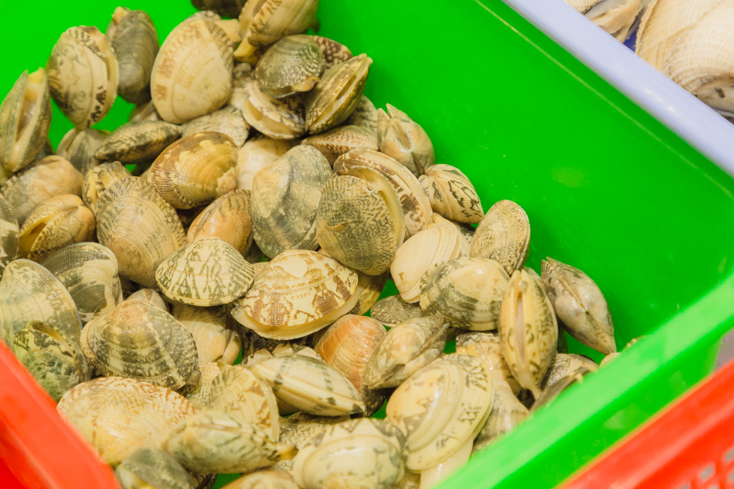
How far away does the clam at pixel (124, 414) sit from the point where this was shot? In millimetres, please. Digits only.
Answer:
236
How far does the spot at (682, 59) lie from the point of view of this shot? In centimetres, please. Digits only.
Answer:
24.9
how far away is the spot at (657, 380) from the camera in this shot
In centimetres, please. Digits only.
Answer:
17.8
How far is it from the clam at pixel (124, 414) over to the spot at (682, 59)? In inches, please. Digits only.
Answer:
8.1
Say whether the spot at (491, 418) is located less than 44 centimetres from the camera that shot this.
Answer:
yes
